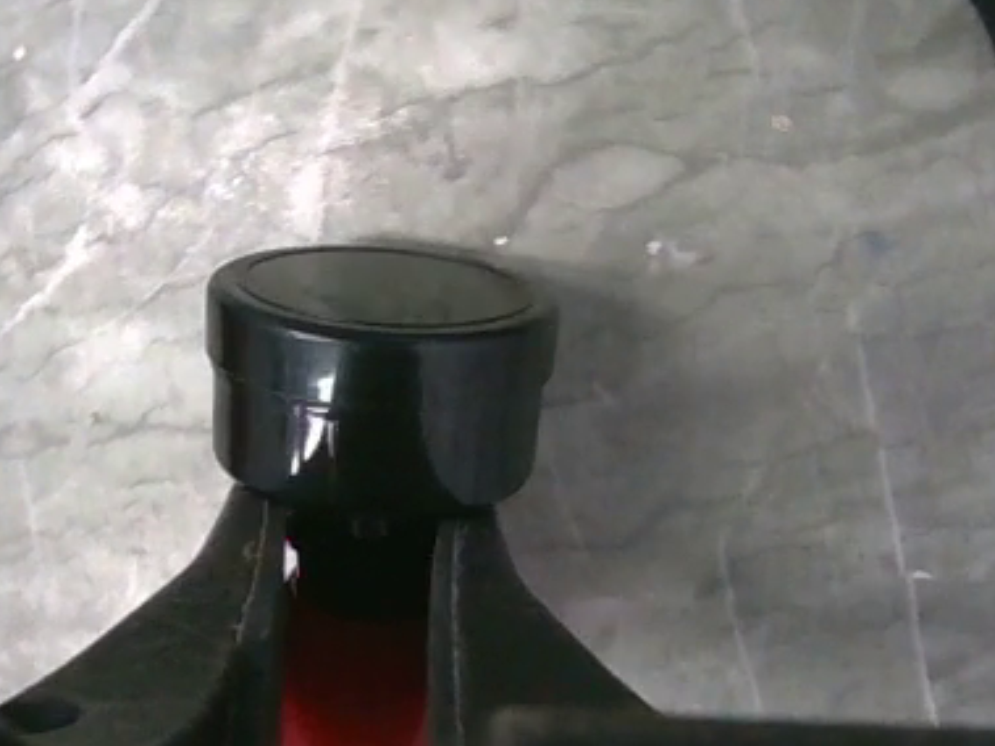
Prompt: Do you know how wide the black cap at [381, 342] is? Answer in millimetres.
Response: About 38 mm

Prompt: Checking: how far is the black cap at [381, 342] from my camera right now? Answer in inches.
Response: About 4.7 in

